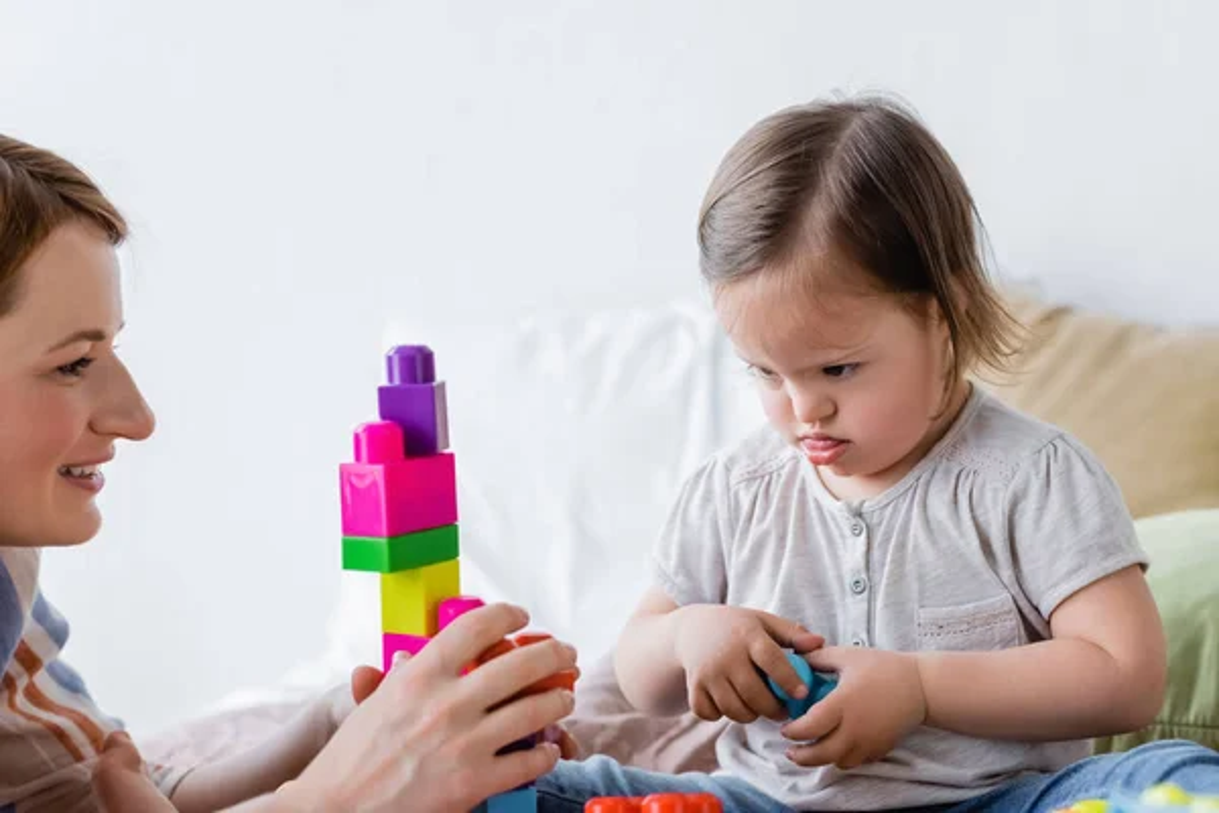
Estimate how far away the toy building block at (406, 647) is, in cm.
106.6
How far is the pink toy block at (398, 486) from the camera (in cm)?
102.2
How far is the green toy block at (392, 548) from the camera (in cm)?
102.5
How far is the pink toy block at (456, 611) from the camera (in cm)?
103.8
